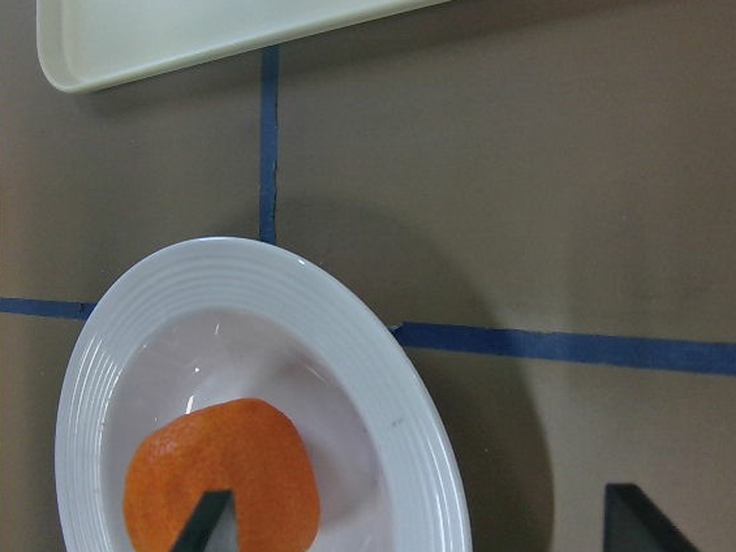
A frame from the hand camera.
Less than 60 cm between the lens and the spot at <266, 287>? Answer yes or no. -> yes
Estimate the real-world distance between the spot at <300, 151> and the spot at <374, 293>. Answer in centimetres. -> 7.2 cm
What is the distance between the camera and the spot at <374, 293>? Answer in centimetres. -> 24.6 cm
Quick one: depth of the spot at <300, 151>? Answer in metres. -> 0.264 m
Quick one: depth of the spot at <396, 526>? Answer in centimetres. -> 21.3 cm
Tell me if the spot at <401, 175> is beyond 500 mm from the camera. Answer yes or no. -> no
